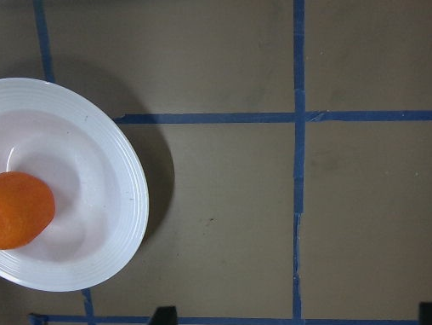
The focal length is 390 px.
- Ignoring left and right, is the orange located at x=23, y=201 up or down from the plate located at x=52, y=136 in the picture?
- down
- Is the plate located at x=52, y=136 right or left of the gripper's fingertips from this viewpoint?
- left
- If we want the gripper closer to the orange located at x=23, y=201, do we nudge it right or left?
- left
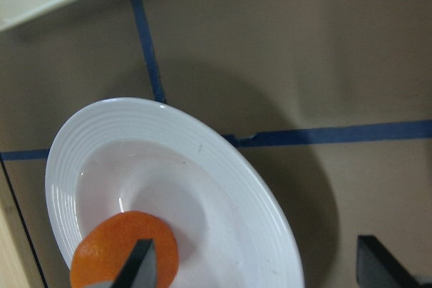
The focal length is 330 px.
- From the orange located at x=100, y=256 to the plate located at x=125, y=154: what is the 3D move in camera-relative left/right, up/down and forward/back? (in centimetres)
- right: 0.9 centimeters, then up: 6.7 centimeters, then forward: 2.4 centimeters
